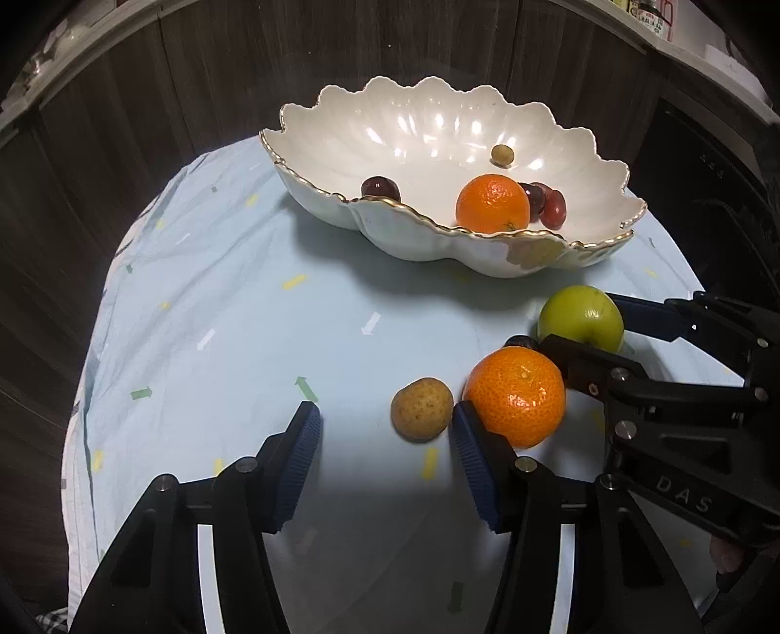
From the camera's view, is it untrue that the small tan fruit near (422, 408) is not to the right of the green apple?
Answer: no
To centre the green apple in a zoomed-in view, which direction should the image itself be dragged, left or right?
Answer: left
